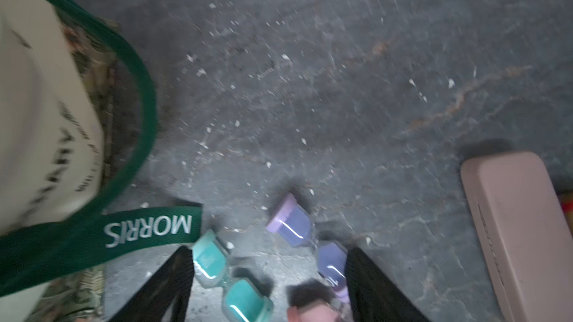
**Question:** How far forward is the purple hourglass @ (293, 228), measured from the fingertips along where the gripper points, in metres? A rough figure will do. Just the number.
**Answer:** 0.10

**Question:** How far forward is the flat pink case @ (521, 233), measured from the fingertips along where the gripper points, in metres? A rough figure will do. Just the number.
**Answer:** 0.09

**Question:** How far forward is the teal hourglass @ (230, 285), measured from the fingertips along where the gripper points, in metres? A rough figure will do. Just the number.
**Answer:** 0.09

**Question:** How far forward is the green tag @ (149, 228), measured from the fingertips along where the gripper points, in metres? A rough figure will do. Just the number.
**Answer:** 0.10

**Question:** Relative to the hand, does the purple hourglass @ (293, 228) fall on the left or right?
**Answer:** right

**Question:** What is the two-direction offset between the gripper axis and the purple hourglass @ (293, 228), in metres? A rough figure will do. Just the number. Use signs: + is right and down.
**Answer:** [0.02, 0.09]

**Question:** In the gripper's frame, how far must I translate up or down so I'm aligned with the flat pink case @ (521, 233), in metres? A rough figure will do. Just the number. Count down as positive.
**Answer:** 0.09

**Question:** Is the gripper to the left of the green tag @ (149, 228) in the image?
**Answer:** No

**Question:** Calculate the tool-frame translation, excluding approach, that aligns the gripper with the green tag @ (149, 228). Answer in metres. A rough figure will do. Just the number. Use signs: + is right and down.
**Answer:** [-0.13, 0.10]

